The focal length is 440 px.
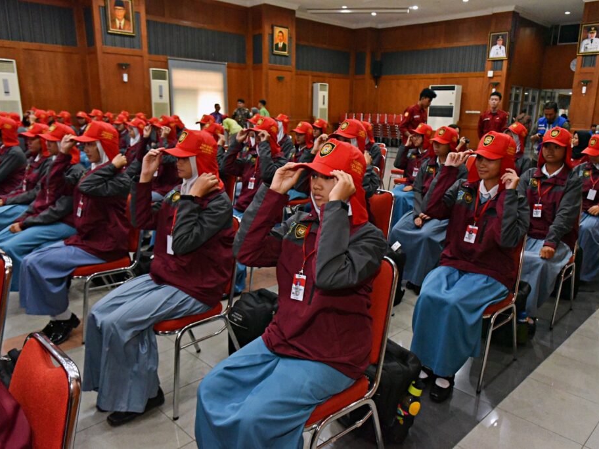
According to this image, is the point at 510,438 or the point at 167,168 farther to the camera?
the point at 167,168

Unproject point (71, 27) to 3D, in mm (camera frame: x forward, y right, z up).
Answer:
(11265, -5752, 4965)

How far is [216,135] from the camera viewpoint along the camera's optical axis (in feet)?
21.6

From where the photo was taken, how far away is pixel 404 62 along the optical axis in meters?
15.8

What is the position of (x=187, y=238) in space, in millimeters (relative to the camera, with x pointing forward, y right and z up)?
(2319, -585, -74)

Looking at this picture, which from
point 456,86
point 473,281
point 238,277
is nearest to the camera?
point 473,281

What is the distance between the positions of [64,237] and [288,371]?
2.68 meters

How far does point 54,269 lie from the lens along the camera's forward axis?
117 inches

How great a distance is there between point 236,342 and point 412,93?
14.9m

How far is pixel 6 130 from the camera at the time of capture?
4939 mm

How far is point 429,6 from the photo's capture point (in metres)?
12.9

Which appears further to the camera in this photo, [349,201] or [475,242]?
[475,242]

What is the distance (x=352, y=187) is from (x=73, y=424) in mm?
1148

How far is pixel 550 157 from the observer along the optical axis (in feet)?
11.1

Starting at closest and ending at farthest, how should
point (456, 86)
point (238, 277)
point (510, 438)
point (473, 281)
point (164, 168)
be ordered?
point (510, 438) → point (473, 281) → point (238, 277) → point (164, 168) → point (456, 86)

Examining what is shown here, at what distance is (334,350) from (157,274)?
1.26 m

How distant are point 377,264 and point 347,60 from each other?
54.7 ft

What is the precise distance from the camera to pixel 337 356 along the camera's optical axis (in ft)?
5.54

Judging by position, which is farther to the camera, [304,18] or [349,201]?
[304,18]

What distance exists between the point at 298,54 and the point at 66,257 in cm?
1378

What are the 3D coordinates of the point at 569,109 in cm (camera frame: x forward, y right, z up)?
(1175, 736, 312)

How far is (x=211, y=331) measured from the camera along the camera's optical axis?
129 inches

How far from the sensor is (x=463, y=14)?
13.8 m
